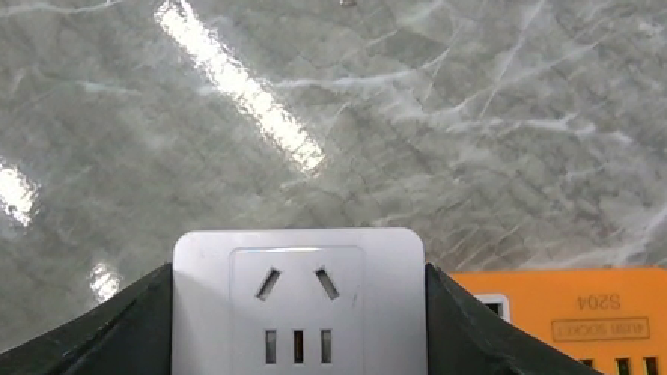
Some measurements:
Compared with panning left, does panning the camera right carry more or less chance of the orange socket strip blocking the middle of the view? more
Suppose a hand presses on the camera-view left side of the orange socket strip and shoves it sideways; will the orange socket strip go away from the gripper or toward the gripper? away from the gripper
